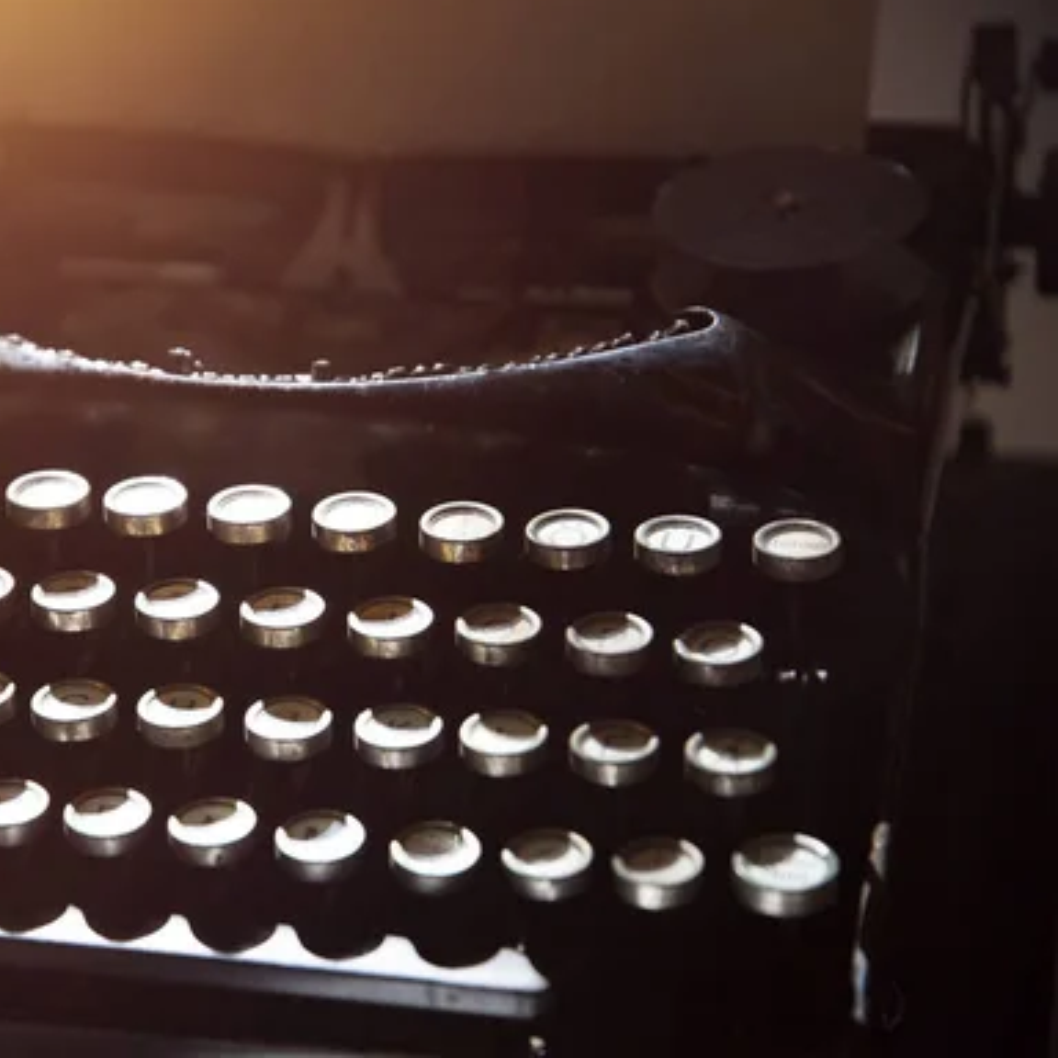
What is the distance between the camera and the row of keys at (205, 827)?
Answer: 23.0 inches
Does the spot at (141, 293) or the typewriter keyboard sit farther from the camera?
Answer: the spot at (141, 293)
Distance of the round typewriter key at (786, 874) from the lens?
Answer: 22.1 inches
Based on this photo, what's the distance between the spot at (279, 692) and the row of keys at (205, 827)?
Answer: 1.5 inches
